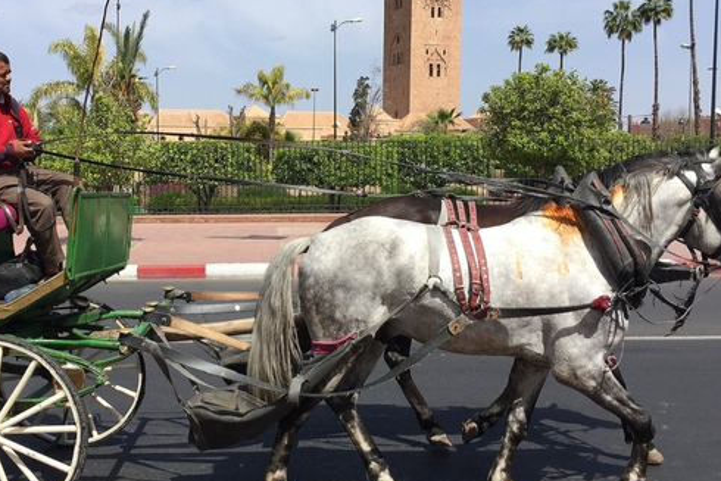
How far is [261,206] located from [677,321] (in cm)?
1615

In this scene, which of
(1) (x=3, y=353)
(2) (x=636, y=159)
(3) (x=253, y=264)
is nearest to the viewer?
(1) (x=3, y=353)

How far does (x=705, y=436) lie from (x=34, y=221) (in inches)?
154

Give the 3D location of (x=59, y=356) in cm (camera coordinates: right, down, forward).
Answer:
(-136, 53, 375)

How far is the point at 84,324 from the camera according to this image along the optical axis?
14.9 ft

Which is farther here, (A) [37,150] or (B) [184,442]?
(B) [184,442]

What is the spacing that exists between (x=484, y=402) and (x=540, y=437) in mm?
701

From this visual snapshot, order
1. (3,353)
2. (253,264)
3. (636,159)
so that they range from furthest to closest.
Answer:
(253,264), (636,159), (3,353)

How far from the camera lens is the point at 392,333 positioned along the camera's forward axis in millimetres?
4040

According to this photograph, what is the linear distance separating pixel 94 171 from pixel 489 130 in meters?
8.46

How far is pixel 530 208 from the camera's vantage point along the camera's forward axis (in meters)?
4.33

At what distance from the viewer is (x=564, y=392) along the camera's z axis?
19.5 feet

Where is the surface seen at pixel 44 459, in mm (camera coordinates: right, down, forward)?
(-1310, 912, 3437)

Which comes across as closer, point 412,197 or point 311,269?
point 311,269

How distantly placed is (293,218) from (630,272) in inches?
636

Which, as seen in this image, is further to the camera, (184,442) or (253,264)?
(253,264)

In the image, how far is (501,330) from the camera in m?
3.90

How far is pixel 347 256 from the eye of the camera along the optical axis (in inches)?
152

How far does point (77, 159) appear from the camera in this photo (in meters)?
3.79

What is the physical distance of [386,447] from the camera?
479cm

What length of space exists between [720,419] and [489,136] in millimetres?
13619

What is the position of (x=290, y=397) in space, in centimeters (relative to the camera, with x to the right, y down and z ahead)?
(-31, 69, 371)

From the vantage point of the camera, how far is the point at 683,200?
4.24 metres
